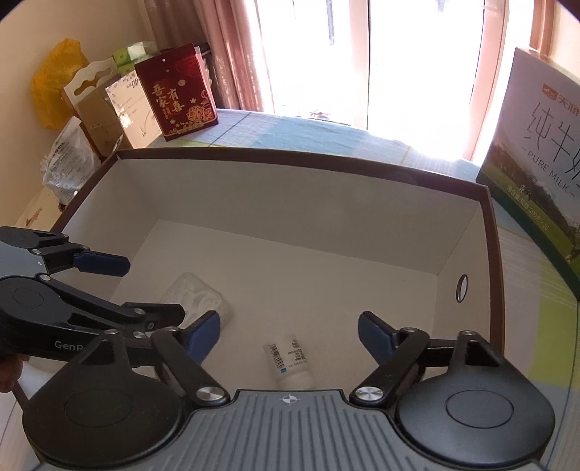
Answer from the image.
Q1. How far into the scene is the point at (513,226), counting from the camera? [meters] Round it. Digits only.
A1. 0.25

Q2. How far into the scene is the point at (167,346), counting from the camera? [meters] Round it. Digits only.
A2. 0.08

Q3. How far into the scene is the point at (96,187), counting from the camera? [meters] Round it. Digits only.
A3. 0.22

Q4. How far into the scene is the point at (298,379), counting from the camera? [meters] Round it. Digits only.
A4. 0.18

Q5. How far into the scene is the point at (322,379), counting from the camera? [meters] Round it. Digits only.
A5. 0.19

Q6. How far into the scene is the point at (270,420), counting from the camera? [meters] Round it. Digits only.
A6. 0.05

